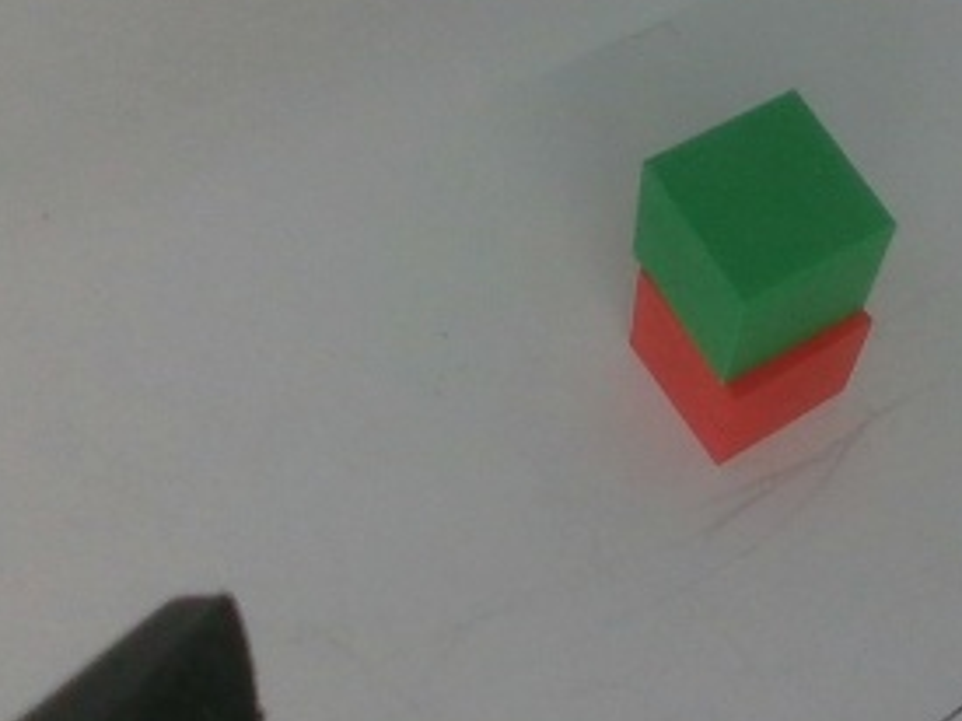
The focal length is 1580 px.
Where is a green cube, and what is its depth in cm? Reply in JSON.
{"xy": [764, 225], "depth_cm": 40.9}
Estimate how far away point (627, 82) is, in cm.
56.5
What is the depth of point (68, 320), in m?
0.50
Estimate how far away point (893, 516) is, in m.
0.49
